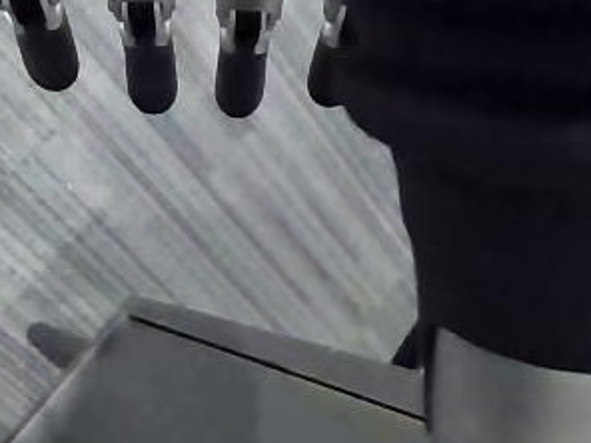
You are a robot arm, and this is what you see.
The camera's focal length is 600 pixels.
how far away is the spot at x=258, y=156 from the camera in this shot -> About 702 mm.
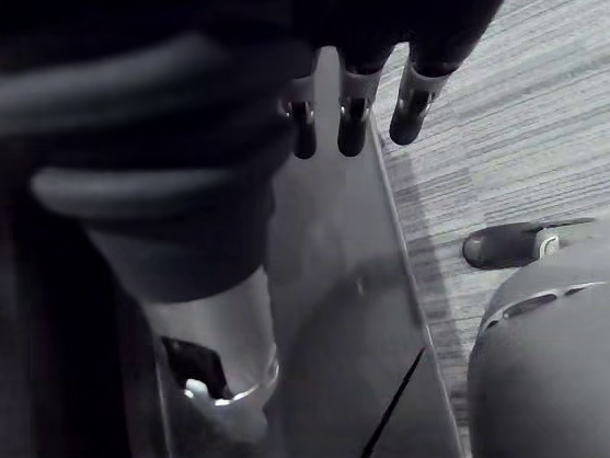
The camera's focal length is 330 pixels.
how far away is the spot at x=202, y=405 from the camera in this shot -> About 70 mm.
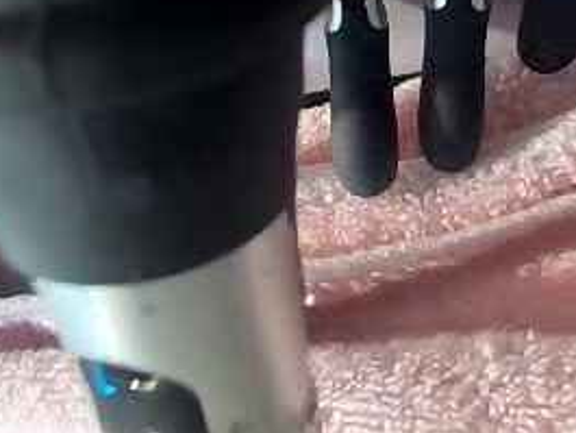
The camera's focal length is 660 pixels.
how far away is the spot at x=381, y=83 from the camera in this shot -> About 129 mm.
